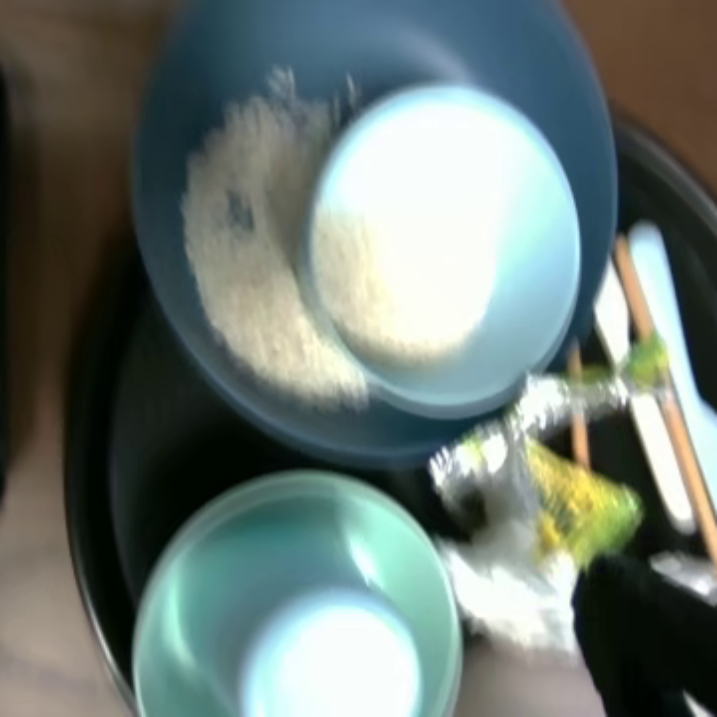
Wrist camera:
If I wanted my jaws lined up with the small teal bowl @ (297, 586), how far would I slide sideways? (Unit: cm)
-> 0.8 cm right.
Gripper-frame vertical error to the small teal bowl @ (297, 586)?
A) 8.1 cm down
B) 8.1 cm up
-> A
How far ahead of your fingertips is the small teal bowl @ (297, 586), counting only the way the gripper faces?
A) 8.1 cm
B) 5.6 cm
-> A
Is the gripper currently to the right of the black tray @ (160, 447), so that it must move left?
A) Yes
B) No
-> A
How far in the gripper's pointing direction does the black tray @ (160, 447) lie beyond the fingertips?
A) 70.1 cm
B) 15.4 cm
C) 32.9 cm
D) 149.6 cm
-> B
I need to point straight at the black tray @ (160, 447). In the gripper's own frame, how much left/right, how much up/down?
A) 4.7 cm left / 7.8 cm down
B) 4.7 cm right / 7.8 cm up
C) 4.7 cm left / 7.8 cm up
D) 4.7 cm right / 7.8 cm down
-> A
